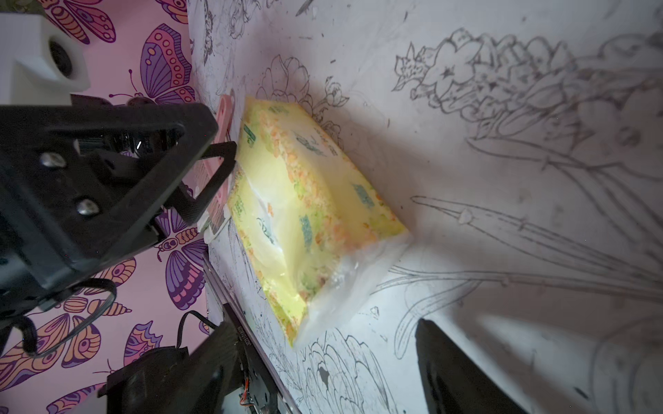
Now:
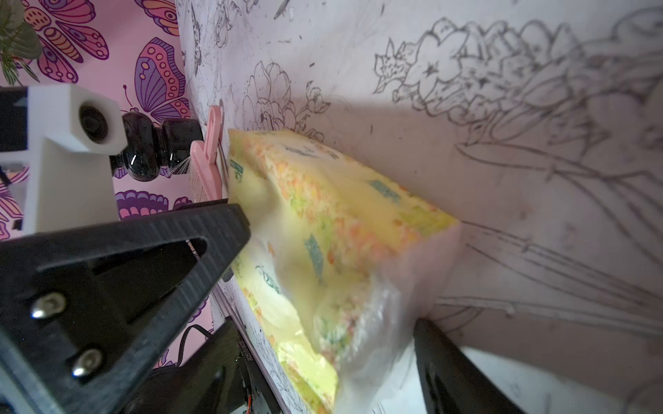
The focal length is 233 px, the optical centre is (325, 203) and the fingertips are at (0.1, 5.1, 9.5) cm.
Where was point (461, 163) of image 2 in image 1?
[470, 154]
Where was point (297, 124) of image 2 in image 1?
[314, 115]
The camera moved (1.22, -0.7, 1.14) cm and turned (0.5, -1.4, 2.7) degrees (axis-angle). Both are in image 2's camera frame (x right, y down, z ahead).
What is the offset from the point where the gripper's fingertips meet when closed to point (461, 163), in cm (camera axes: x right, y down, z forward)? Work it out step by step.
Same point in image 1: (470, 154)
Lens distortion: small, but non-square pixels can throw off triangulation
Depth ≈ 7.7 cm
Right of the camera = (x - centre x) × depth / focal length = (461 - 325) × 7.7 / 233 = 4.5 cm
Down from the camera = (y - centre y) × depth / focal length = (163 - 203) × 7.7 / 233 = -1.3 cm
Offset = (right, down, depth) - fingertips = (4.5, -1.3, 7.7) - (0.1, 5.1, 9.5) = (4.4, -6.4, -1.8) cm
Is that point where the fingertips would close? no
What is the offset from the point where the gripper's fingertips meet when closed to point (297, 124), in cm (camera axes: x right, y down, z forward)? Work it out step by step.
Same point in image 1: (314, 115)
Lens distortion: small
With the camera's turn undone = (314, 115) rotated by (-0.5, 1.4, -2.7) degrees = (316, 118)
Disparity in x = 316 - 297 = 19 px
Pixels from centre = 316 - 325 = -9 px
Depth = (focal length × move right - pixels from centre × move ahead) / disparity = (233 × 1.22 - (-9) × 1.14) / 19 = (284.26 - (-10.26)) / 19 = 294.52 / 19 = 15.5 cm
Right of the camera ≈ -1.9 cm
Down from the camera ≈ -4.9 cm
Offset = (right, down, depth) - fingertips = (-1.9, -4.9, 15.5) - (0.1, 5.1, 9.5) = (-2.0, -10.0, 6.0) cm
Is that point where the fingertips would close? no
